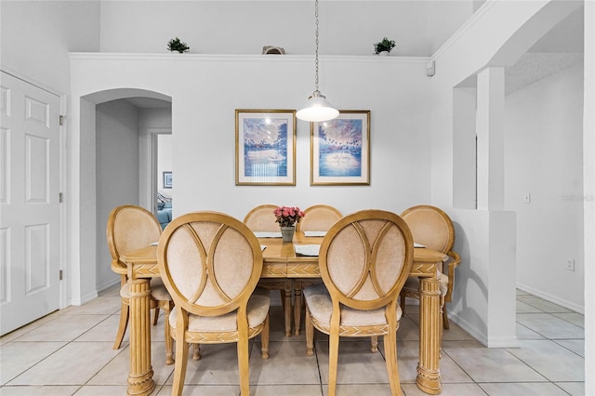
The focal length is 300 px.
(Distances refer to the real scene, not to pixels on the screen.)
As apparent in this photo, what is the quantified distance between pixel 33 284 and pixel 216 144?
2038 mm

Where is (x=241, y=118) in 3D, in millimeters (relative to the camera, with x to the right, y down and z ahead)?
(-590, -834, 3100)

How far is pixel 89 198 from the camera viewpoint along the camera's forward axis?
3150 millimetres

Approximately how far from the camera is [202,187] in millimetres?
3104

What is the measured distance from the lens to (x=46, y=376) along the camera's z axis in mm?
1797

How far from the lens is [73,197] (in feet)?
9.84

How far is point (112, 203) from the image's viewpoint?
12.5ft

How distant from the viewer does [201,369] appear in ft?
6.11

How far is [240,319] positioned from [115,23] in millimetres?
3764

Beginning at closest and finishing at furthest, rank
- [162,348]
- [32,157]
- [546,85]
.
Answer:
[162,348]
[32,157]
[546,85]

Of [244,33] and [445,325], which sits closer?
[445,325]

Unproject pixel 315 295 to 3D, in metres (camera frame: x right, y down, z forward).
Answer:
(0.11, 0.60, 1.82)

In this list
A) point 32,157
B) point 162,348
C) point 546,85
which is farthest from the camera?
point 546,85

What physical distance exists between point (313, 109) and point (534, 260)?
316cm

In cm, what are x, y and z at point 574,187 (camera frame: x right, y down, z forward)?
(279, -11, 298)

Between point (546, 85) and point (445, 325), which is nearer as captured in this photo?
point (445, 325)

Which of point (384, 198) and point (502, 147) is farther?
point (384, 198)

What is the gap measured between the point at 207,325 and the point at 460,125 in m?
2.68

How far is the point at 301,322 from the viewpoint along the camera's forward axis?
2.65 meters

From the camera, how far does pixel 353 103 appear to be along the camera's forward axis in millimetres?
3135

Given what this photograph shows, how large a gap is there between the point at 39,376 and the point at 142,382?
76cm

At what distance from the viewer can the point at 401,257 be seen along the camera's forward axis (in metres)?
1.50

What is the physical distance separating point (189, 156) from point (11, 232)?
5.07 feet
